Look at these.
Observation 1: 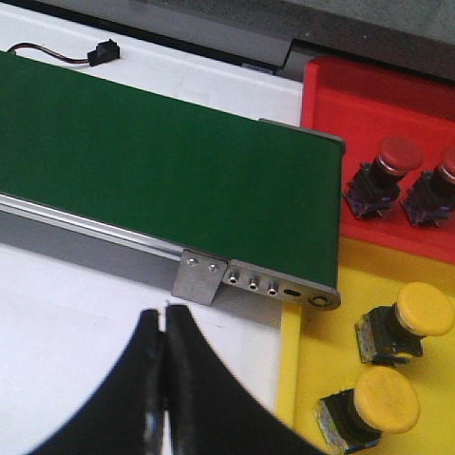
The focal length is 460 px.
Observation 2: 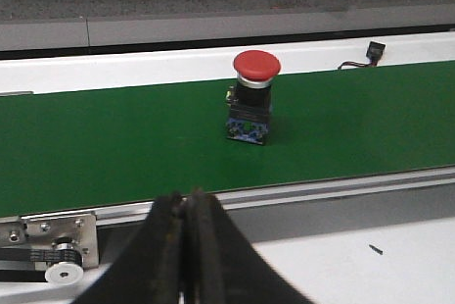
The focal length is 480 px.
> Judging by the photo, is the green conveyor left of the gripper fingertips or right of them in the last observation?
left
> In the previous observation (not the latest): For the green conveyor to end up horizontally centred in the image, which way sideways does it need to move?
right
